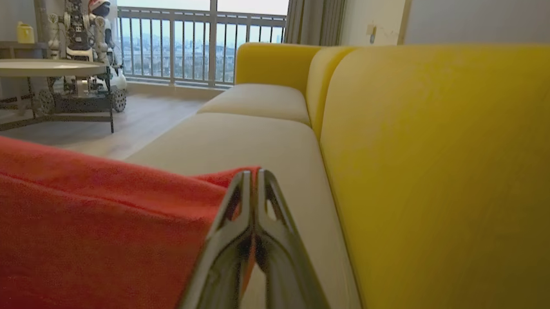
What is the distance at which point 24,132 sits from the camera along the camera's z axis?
1.929 m

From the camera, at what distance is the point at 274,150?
3.001 ft

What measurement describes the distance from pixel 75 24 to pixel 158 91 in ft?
4.513

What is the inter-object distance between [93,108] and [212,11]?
1.823 m

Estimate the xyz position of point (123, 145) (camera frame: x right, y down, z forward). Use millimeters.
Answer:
(-952, -59, 1921)

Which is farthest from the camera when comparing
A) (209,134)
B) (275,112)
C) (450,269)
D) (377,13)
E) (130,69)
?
(130,69)

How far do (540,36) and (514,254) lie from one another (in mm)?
600

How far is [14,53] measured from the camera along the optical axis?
91.89 inches

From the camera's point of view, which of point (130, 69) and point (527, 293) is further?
point (130, 69)

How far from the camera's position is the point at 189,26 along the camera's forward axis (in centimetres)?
361.4

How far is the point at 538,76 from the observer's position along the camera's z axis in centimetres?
29.2

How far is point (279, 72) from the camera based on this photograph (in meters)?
2.593

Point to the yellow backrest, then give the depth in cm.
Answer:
(480, 185), 31.3 cm

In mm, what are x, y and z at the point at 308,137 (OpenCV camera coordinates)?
(112, -59, 1104)

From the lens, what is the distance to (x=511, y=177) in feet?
0.940

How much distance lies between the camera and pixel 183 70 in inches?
147.92

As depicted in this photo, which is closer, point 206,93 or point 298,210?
point 298,210

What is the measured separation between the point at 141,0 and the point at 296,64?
227.9cm
